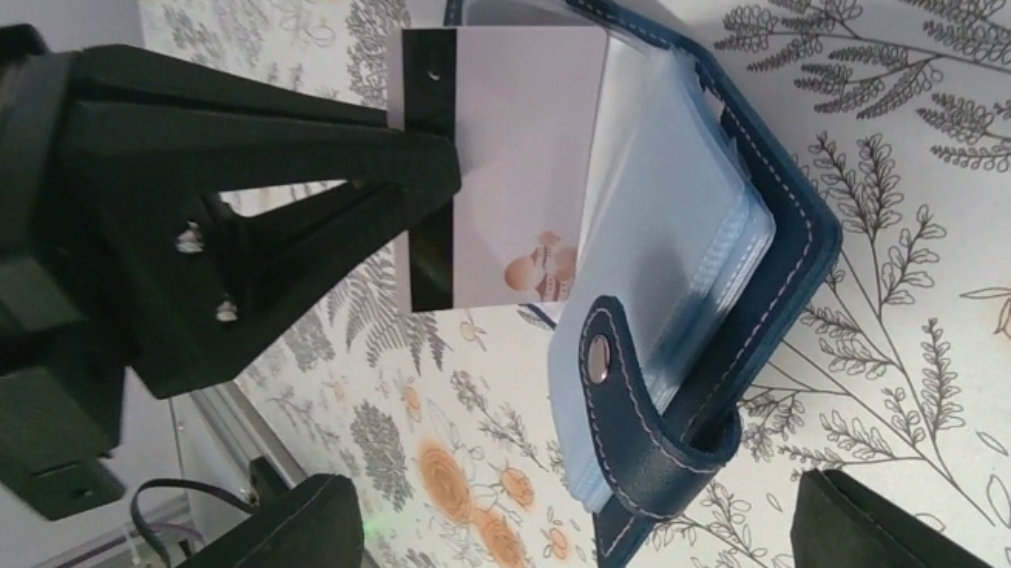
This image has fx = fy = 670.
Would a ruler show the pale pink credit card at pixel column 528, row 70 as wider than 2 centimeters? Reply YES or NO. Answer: YES
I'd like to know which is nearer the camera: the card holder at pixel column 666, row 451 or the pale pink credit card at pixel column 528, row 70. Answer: card holder
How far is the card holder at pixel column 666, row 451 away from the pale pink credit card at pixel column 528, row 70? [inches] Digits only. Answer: 3.9
